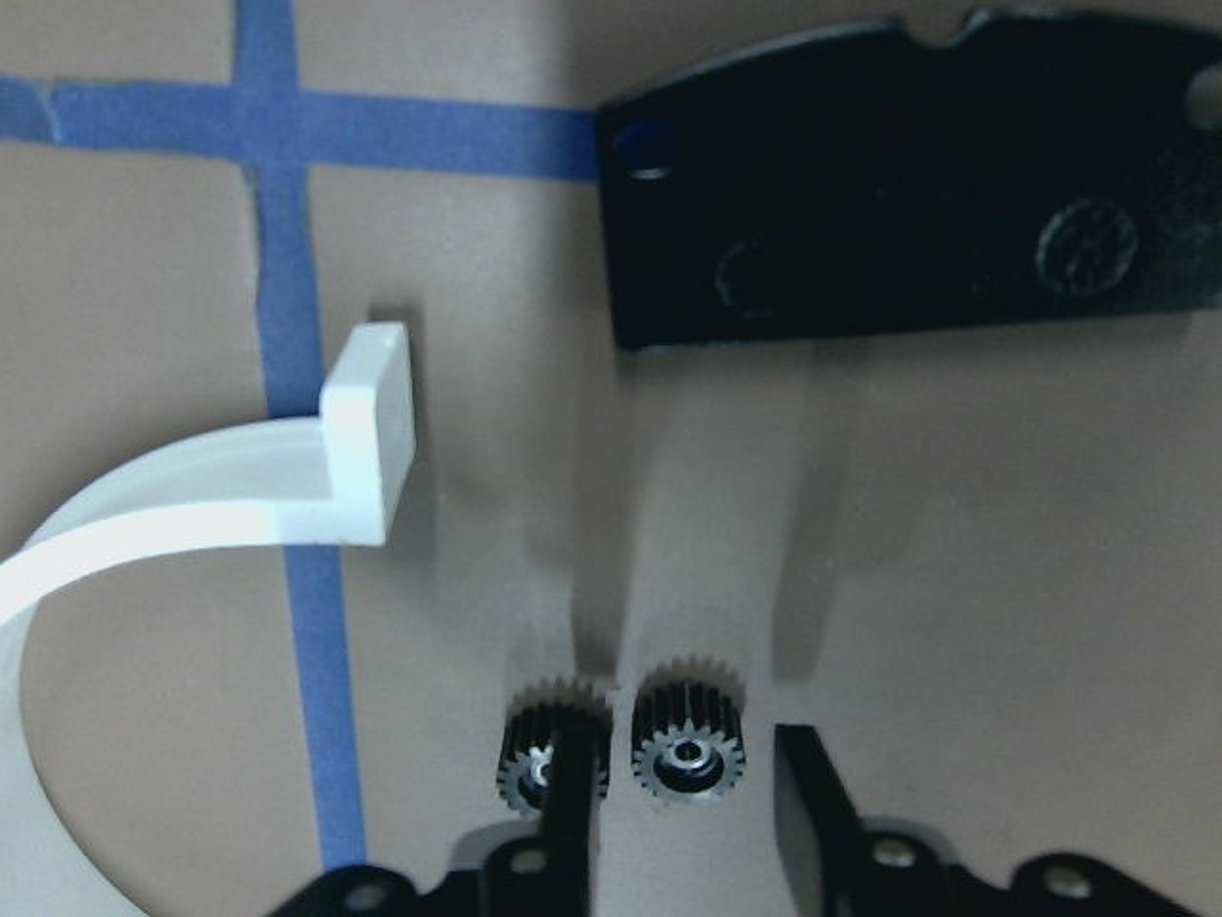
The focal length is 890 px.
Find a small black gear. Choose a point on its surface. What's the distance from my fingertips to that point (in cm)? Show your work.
Where the fingertips would meet: at (684, 779), depth ~ 16.0 cm
Small black gear: at (690, 755), depth ~ 16.9 cm
Forward = object depth - fingertip depth = 16.9 - 16.0 = 0.9 cm
Right of the fingertips ~ 0.2 cm
Down from the fingertips ~ -0.1 cm
Total distance = sqrt(forward**2 + right**2 + down**2) = sqrt(0.9**2 + 0.2**2 + (-0.1)**2) = 0.9 cm
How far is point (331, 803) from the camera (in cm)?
18.6
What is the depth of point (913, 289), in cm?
12.5
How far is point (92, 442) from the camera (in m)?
0.150
